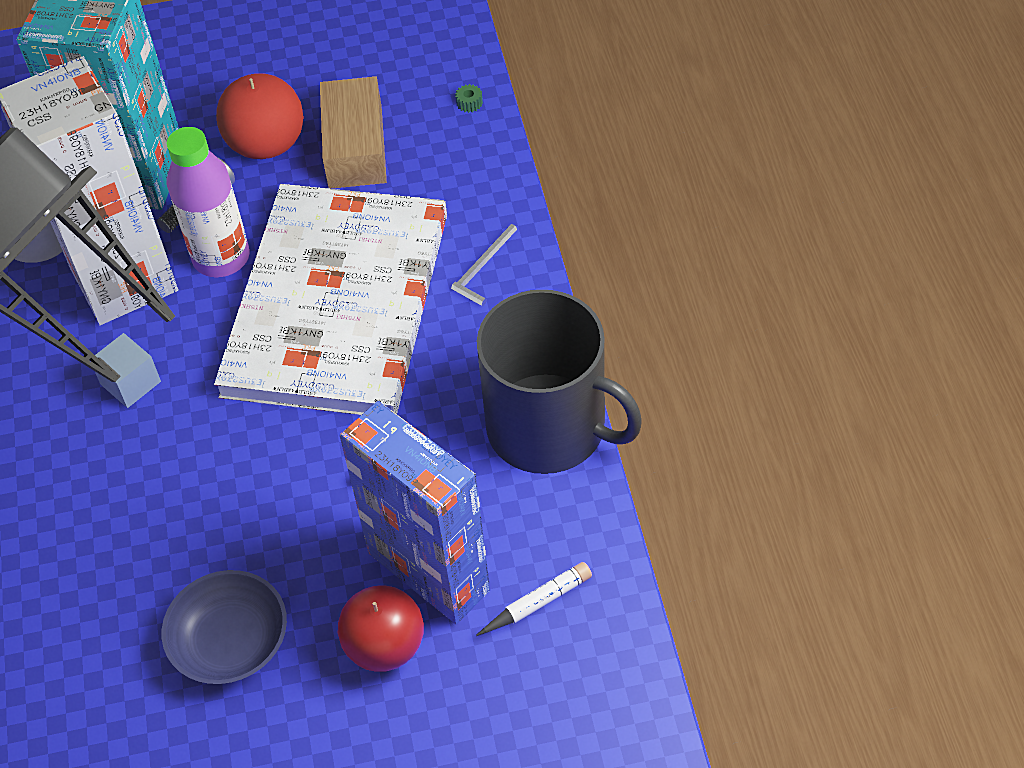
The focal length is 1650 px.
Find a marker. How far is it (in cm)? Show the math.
Location: (540, 597)
Endpoints: (476, 635), (588, 568)
Size in pixels = √((588 - 476)² + (635 - 568)²) = 131 px
Actual size ≈ 9.4 cm
Depth = focal length · actual size / size in pixels = 1650 · 9.4 / 131 = 118.4 cm
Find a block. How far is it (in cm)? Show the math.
Location: (130, 369)
Endpoints: (106, 346), (144, 393)
Size in pixels = √((144 - 106)² + (393 - 346)²) = 60 px
Actual size ≈ 4.7 cm
Depth = focal length · actual size / size in pixels = 1650 · 4.7 / 60 = 129.2 cm
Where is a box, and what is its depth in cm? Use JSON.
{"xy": [98, 141], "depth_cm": 120.9}
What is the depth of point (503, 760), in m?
1.12
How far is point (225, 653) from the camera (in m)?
1.18
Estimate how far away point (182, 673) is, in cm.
115.0
